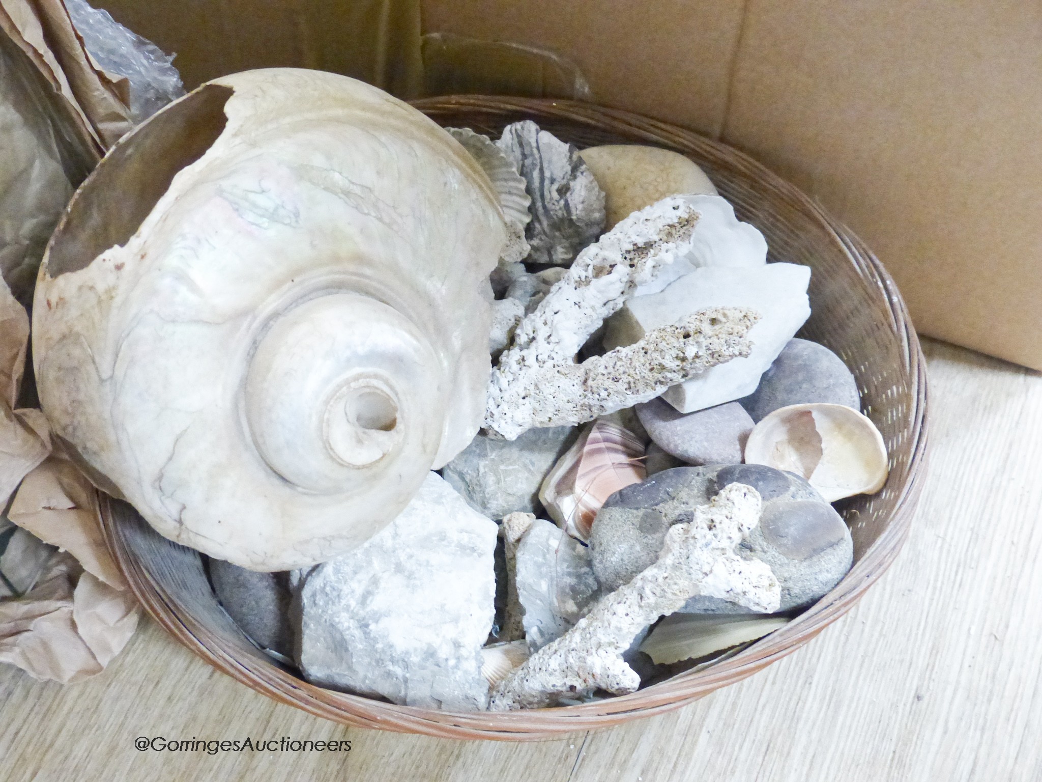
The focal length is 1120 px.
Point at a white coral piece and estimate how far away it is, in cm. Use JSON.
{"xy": [647, 603], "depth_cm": 48.1}
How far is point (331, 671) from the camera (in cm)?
50.4
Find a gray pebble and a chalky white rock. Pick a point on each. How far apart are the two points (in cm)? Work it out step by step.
Gray pebble: pixel (773, 541), depth ≈ 50.7 cm
Chalky white rock: pixel (406, 608), depth ≈ 50.5 cm
Offset across the image ≈ 16.8 cm
Depth offset = 50.7 - 50.5 = 0.2 cm
Distance = √(offset across the image² + depth offset²) = √(16.8² + 0.2²) = 16.8 cm
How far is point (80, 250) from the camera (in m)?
0.427
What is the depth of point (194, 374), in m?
0.411
